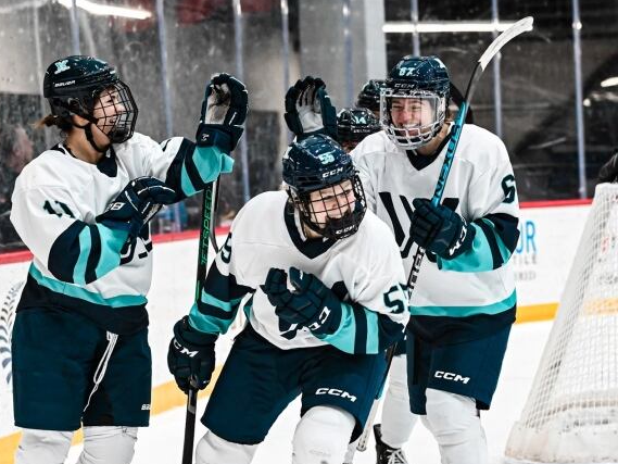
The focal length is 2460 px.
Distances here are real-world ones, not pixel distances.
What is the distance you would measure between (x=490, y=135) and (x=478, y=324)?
44 centimetres

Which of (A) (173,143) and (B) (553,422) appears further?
(B) (553,422)

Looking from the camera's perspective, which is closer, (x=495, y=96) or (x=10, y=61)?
(x=10, y=61)

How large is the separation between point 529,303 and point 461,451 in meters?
9.02

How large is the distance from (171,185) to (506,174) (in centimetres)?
78

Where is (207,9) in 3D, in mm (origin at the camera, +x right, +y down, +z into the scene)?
(-567, -1249, 13821)

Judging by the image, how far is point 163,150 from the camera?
5539 mm

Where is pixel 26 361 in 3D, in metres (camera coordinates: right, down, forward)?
(-0.59, 0.27, 5.17)

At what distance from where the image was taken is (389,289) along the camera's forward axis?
4.85 metres

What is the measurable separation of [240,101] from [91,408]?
0.80 m

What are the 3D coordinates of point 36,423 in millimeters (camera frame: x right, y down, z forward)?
(-566, 397, 5107)

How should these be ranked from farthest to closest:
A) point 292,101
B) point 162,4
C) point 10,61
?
point 162,4 → point 10,61 → point 292,101

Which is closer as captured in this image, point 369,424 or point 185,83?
point 369,424

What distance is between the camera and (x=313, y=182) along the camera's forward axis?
181 inches

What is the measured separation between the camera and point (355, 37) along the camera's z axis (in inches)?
654

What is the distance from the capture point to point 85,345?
204 inches

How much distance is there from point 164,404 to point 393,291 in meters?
4.99

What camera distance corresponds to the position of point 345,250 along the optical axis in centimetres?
482

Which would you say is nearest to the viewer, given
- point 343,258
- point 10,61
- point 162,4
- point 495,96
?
point 343,258

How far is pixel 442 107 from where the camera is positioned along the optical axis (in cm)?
563

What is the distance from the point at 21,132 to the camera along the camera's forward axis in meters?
9.99

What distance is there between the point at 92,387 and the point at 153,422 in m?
4.04

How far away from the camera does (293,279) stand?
181 inches
